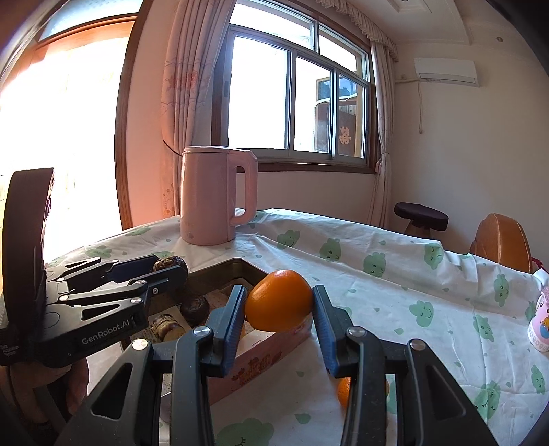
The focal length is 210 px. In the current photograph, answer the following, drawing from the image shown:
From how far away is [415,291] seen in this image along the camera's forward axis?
0.301 meters

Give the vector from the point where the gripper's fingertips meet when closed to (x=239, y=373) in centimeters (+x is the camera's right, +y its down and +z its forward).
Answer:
(-3.4, 8.2, 2.4)

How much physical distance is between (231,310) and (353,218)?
86.47 inches

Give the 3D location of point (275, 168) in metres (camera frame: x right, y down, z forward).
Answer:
(-0.013, -0.461, 1.377)

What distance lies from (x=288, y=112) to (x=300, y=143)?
0.942 ft

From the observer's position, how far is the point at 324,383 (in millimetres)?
166

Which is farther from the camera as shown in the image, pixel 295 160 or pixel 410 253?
pixel 295 160

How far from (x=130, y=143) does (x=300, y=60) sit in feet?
4.701

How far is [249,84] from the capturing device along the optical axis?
3.733 feet

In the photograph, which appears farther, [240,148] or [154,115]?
[240,148]

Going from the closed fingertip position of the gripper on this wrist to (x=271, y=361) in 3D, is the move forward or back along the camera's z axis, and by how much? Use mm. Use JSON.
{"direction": "forward", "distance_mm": 55}

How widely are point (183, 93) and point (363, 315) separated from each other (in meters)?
1.120

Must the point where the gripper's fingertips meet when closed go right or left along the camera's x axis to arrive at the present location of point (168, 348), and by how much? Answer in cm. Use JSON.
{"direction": "left", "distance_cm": 4.4}

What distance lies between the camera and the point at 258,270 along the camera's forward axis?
286 millimetres

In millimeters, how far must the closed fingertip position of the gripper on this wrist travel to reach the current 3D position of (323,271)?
252

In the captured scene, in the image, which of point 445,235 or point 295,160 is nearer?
point 295,160

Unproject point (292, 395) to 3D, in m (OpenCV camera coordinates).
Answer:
(0.015, 0.147, 0.155)

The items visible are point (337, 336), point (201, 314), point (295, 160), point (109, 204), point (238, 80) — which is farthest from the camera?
point (295, 160)

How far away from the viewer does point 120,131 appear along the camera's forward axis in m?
0.744

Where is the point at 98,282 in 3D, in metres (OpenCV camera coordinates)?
(-0.165, 0.043, 0.139)

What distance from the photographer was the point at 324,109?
1612 millimetres

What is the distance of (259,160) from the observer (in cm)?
132.3

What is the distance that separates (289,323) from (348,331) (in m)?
0.036

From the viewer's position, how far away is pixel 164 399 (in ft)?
0.328

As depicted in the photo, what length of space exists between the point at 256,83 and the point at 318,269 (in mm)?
1384

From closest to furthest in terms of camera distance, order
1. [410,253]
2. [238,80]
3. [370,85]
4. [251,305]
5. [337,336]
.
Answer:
[337,336] → [251,305] → [410,253] → [238,80] → [370,85]

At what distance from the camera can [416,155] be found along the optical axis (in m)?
1.899
